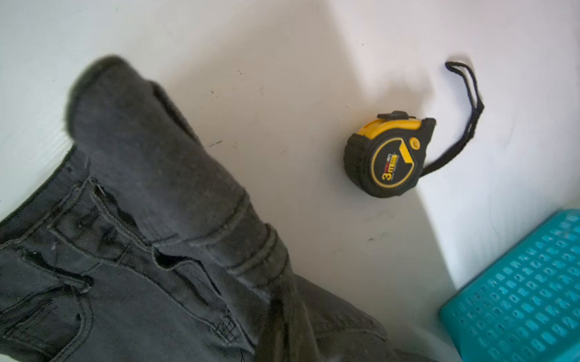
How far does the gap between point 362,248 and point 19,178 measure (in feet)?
0.983

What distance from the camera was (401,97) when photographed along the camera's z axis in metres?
0.200

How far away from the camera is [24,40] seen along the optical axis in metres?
0.146

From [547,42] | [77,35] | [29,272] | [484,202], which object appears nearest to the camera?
[77,35]

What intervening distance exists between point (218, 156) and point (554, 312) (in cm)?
33.3

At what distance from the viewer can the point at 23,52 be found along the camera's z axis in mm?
148

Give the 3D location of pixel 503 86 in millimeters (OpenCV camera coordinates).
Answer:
(194, -80, 212)

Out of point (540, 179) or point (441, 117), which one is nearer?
point (441, 117)

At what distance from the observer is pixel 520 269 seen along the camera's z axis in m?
0.257

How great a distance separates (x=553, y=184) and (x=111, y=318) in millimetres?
472

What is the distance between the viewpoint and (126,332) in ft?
0.678

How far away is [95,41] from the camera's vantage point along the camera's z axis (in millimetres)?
153

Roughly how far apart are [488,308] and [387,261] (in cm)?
11.9

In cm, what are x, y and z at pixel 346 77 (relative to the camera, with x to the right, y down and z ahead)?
(4.6, -7.8, 18.7)

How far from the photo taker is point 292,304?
0.289 feet

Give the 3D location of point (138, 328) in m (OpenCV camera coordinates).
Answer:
(-0.141, 0.128, 0.208)

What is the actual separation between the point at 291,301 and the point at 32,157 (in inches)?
8.48

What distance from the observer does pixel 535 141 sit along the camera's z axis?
9.34 inches

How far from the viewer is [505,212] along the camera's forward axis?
263 millimetres

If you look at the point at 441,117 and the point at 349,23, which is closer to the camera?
the point at 349,23

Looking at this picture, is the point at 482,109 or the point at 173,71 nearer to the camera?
the point at 173,71

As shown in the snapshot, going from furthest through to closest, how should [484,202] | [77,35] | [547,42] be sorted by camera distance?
[484,202]
[547,42]
[77,35]

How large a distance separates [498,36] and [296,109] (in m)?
0.181
